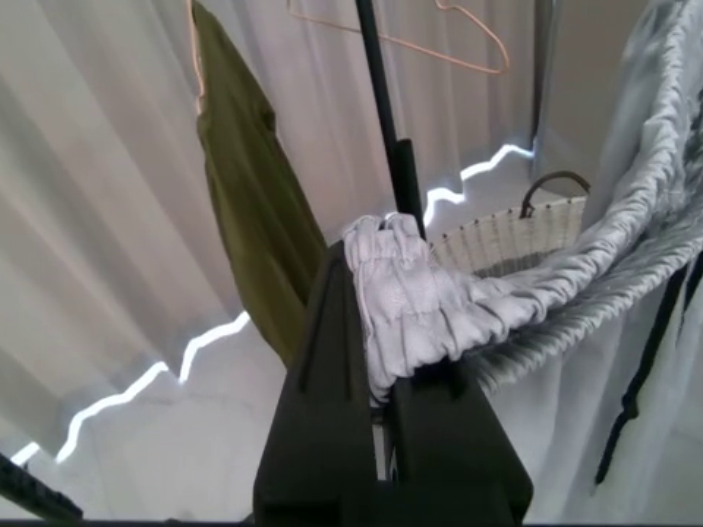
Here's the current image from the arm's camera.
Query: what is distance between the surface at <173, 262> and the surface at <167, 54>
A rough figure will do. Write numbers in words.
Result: Fifty-seven centimetres
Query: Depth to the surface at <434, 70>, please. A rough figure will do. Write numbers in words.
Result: One hundred fifty-three centimetres
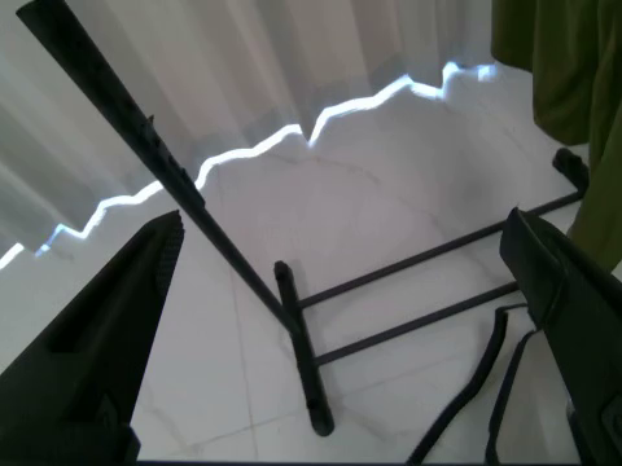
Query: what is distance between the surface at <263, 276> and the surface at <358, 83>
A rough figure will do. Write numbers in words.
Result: Sixty-five centimetres
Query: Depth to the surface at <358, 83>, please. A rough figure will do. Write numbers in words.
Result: One hundred twenty-six centimetres
